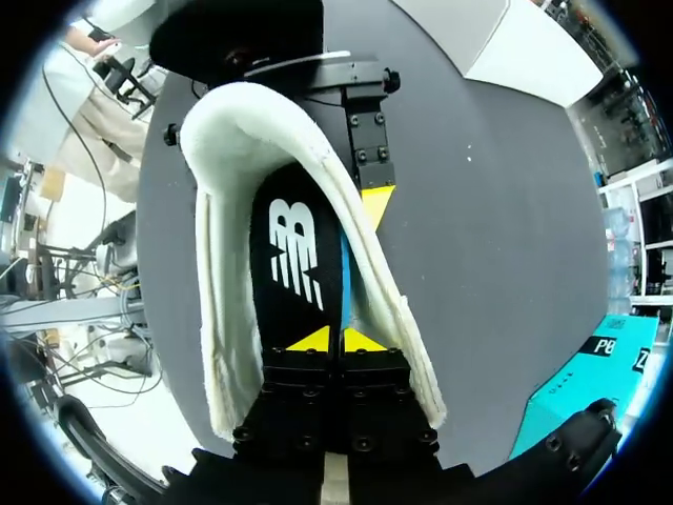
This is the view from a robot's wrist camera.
Question: Checking: how far is the black insole located at <286, 254> from my camera right now?
A: 81 millimetres
B: 114 millimetres
Answer: B

Question: Depth-wise, how much farther is the point at <340, 144> than the point at <362, 115>?
A: 63 millimetres
B: 44 millimetres
Answer: A

Question: the depth at the point at <375, 205>?
A: 63 millimetres
B: 124 millimetres
Answer: B

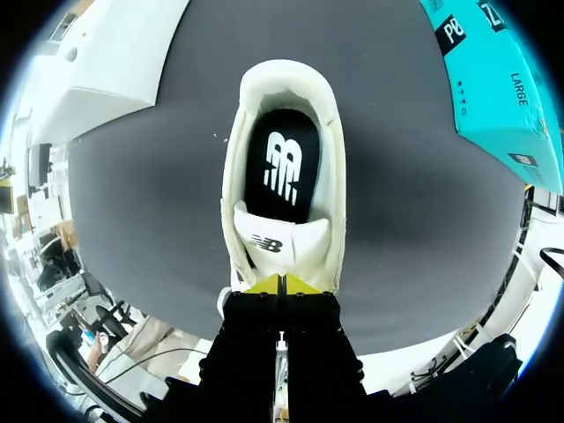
Question: Checking: how far is the tongue located at <278, 242> from my camera right now?
A: 95 millimetres
B: 155 millimetres
Answer: A

Question: the depth at the black insole located at <282, 168>?
A: 108 millimetres
B: 152 millimetres
C: 214 millimetres
D: 77 millimetres
Answer: B

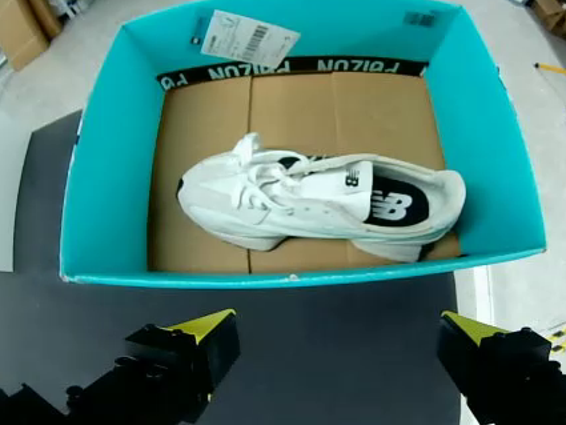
Question: Checking: how far is the point at <381, 419> from my camera right now?
A: 435 millimetres
B: 161 millimetres
C: 264 millimetres
D: 98 millimetres
Answer: C

Question: the depth at the teal shoebox located at <298, 261>?
A: 573 millimetres
B: 313 millimetres
Answer: B

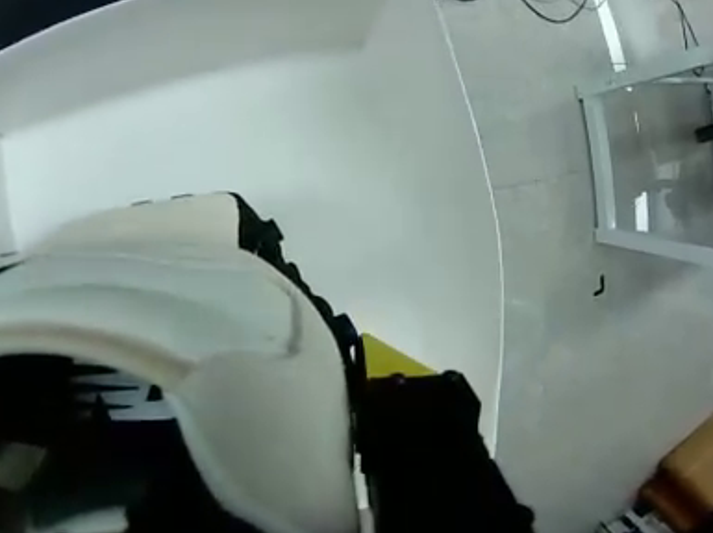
Question: Checking: how far is the point at <65, 95> from my camera right now?
A: 442 millimetres
B: 220 millimetres
Answer: B

Question: the depth at the white shoebox located at <282, 95>?
A: 281 millimetres
B: 1280 millimetres
C: 600 millimetres
Answer: A

